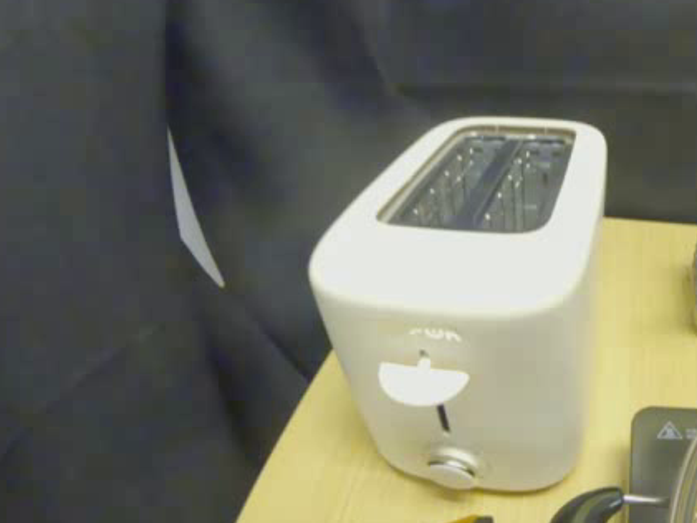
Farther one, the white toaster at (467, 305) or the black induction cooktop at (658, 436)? black induction cooktop
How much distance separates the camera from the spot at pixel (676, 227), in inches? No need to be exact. 19
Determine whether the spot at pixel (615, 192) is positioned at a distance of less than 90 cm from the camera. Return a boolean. True
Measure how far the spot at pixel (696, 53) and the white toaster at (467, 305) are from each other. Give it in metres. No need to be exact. 0.43
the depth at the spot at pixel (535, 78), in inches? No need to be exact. 20
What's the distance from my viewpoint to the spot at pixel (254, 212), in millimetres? 745
